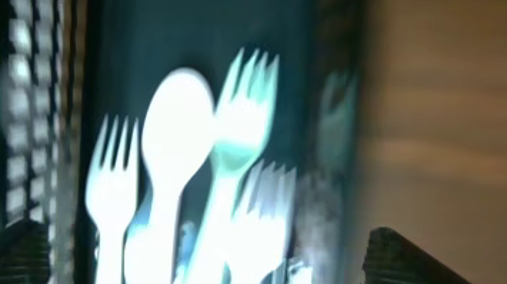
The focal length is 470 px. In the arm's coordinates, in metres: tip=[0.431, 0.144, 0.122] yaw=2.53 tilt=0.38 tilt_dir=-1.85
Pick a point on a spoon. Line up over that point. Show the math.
Spoon: pixel (180, 130)
Where the gripper would land: (239, 144)
Gap right in the picture ≈ -0.027 m
Gap up in the picture ≈ 0.008 m
Picture right, in the arm's axes = (cos(yaw), sin(yaw)) = (cos(2.53), sin(2.53)) = (-0.819, 0.574)
Picture up, in the arm's axes = (-sin(yaw), cos(yaw)) = (-0.574, -0.819)
Move = gap right × picture right + gap up × picture up = -0.027 × (-0.819, 0.574) + 0.008 × (-0.574, -0.819) = (0.018, -0.022) m
Goal = tip + move = (0.431, 0.144) + (0.018, -0.022) = (0.449, 0.122) m
Distance to move = √(0.018² + (-0.022)²) = 0.028 m
Already lined up (within 0.02 m)? 0.028 ≥ 0.02, so no
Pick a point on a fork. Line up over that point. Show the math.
Fork: pixel (256, 241)
Where the gripper would land: (239, 144)
Gap right in the picture ≈ 0.009 m
Gap up in the picture ≈ -0.046 m
Picture right, in the arm's axes = (cos(yaw), sin(yaw)) = (cos(2.53), sin(2.53)) = (-0.819, 0.574)
Picture up, in the arm's axes = (-sin(yaw), cos(yaw)) = (-0.574, -0.819)
Move = gap right × picture right + gap up × picture up = 0.009 × (-0.819, 0.574) + (-0.046) × (-0.574, -0.819) = (0.019, 0.043) m
Goal = tip + move = (0.431, 0.144) + (0.019, 0.043) = (0.450, 0.187) m
Distance to move = √(0.019² + 0.043²) = 0.047 m
Already lined up (within 0.02 m)? 0.047 ≥ 0.02, so no
